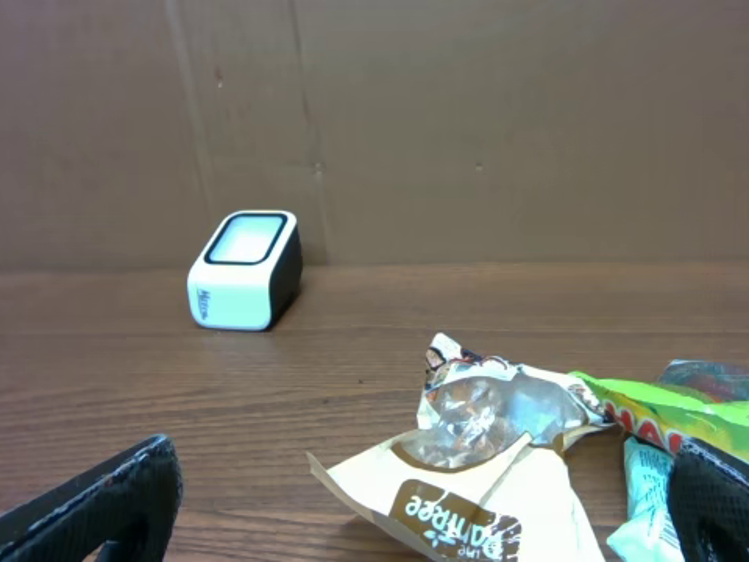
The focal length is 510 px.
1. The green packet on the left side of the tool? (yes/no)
no
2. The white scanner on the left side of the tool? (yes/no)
yes
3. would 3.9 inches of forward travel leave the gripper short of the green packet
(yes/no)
yes
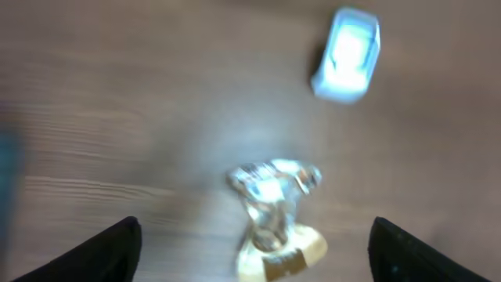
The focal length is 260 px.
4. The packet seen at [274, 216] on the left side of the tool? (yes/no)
no
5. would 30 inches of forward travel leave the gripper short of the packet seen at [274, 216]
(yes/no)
no
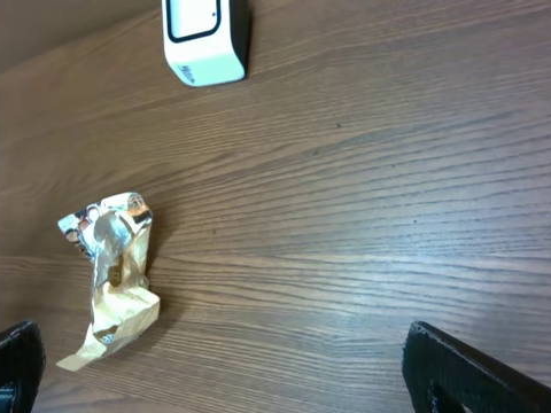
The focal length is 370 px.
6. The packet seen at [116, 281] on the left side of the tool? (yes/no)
yes
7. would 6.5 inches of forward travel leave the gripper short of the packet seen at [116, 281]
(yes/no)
yes
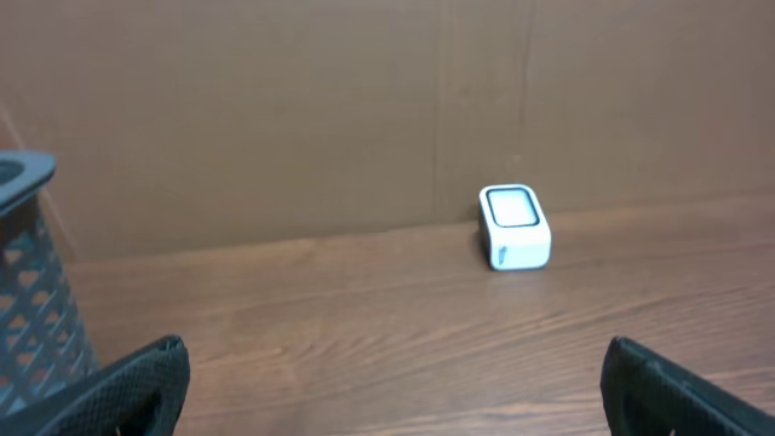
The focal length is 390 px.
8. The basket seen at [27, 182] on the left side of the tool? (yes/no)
yes
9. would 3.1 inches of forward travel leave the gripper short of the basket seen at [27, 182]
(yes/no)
yes
